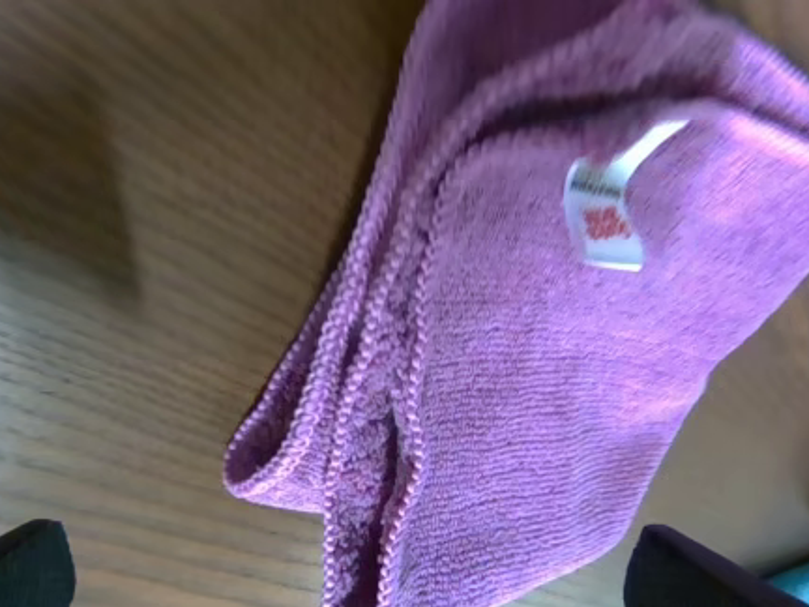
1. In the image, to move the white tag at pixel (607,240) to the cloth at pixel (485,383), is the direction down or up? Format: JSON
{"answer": "down"}
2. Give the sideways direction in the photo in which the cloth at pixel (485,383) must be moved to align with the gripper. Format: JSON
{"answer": "left"}
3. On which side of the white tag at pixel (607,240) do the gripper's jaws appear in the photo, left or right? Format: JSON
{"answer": "left"}
